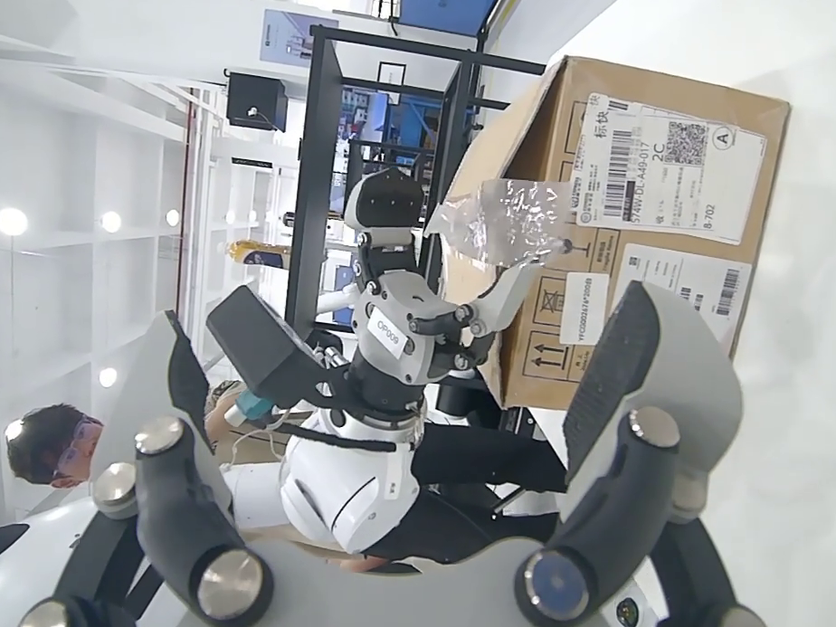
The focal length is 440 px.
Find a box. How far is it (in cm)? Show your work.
Pixel: (674, 169)
Edge pixels: (562, 408), (637, 69)
Apparent size = sqrt((637 - 562)^2 + (408 - 69)^2) = 347 px
Physical size: about 23.7 cm
Distance from the camera = focal length * physical size / apparent size = 440 * 23.7 / 347 = 30.1 cm
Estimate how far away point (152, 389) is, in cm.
8.7
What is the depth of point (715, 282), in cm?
30.3
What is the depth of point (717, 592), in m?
0.066
